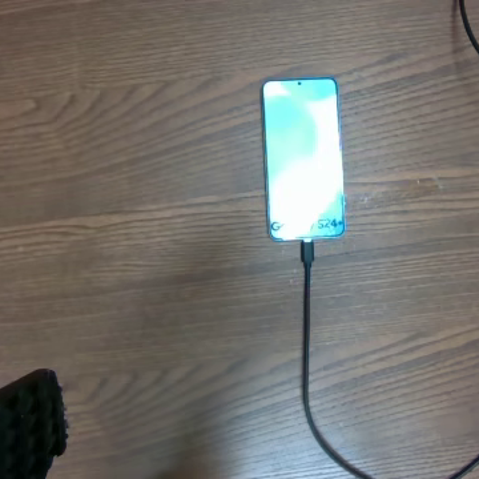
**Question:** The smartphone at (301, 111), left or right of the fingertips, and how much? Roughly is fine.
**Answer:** Maybe 0.03 m right.

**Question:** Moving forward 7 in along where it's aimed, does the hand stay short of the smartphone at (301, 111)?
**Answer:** yep

